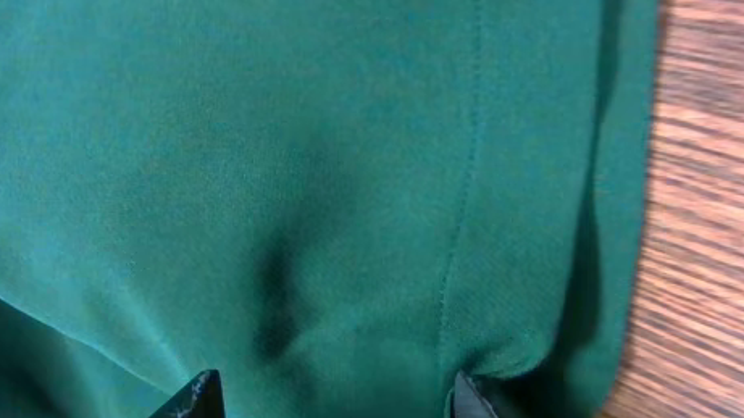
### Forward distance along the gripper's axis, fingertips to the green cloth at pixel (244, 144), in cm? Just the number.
3.7

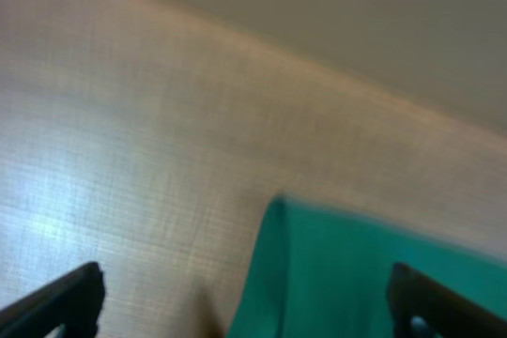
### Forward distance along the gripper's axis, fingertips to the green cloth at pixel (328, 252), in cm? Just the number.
8.8

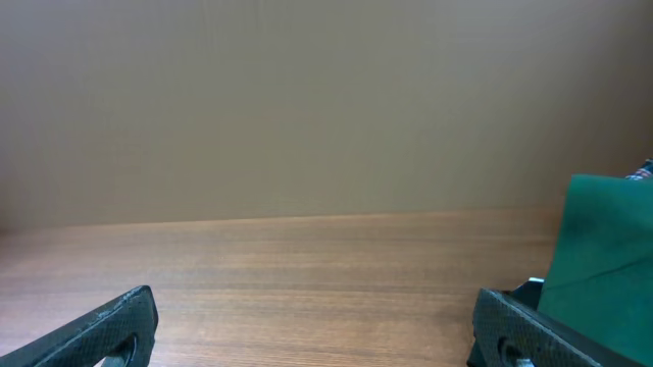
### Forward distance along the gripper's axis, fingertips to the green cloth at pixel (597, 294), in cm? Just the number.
9.0

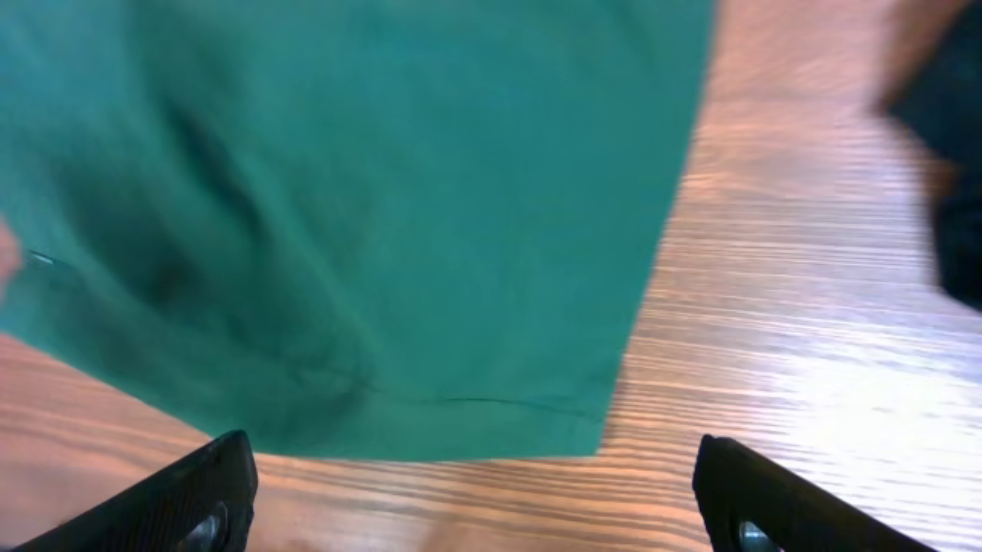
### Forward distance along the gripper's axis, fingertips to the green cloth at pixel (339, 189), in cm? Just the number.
22.4

